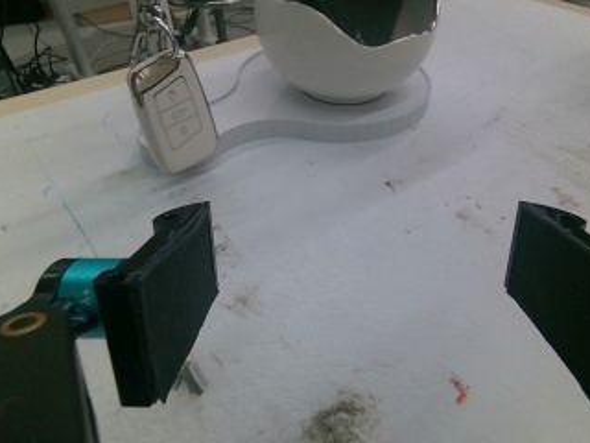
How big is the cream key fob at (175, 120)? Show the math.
Real span ≈ 6.5 cm
Edges: (154, 56), (190, 164)
Apparent span = sqrt((190 - 154)^2 + (164 - 56)^2) = 114 px
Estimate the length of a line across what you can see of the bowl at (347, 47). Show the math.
Real span ≈ 11.5 cm
Edges: (264, 51), (426, 51)
Apparent span = 426 - 264 = 162 px
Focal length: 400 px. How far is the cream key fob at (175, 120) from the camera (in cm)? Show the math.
Depth = focal length * real span / apparent span = 400 * 6.5 / 114 = 22.8 cm
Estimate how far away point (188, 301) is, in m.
0.088
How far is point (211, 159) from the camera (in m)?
0.276
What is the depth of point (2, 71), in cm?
126.8
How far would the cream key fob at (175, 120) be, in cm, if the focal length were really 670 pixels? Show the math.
Depth = focal length * real span / apparent span = 670 * 6.5 / 114 = 38.2 cm
